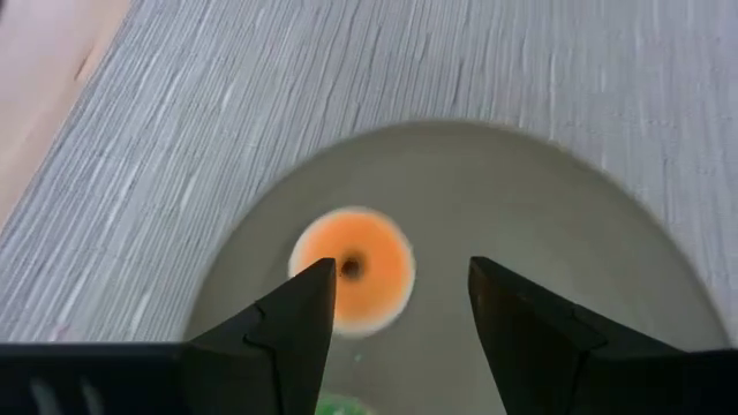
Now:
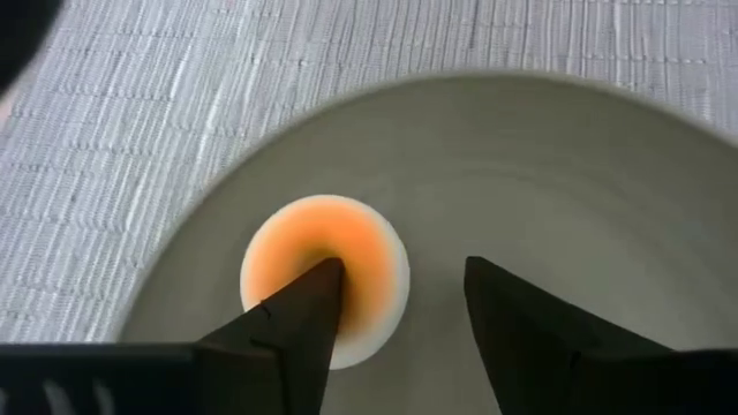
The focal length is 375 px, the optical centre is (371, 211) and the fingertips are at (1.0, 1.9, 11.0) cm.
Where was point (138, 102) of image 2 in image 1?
[193, 111]
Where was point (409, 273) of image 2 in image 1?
[415, 268]
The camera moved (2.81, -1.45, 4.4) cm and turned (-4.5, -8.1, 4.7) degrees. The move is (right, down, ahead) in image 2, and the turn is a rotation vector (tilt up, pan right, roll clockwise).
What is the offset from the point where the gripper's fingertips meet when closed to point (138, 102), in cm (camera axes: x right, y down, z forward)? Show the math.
Match in image 1: (193, 111)
Lens distortion: small
Without the rotation = (193, 111) rotated by (4.5, 8.1, -4.7) degrees = (243, 98)
Shift in x = 243 - 138 = 105 px
Pixels from centre = 243 - 371 = -128 px
Depth = (focal length * move right - pixels from centre * move ahead) / shift = (375 * 2.81 - (-128) * 4.4) / 105 = (1053.75 - (-563.2)) / 105 = 1616.95 / 105 = 15.4 cm
Right of the camera = (x - centre x) * depth / focal length = (138 - 371) * 15.4 / 375 = -9.6 cm
Down from the camera = (y - centre y) * depth / focal length = (102 - 211) * 15.4 / 375 = -4.5 cm
From the fingertips = (right, down, depth) - fingertips = (-9.6, -4.5, 15.4) - (1.0, 1.9, 11.0) = (-10.6, -6.4, 4.4) cm
Would closing now pinch that exact spot? no
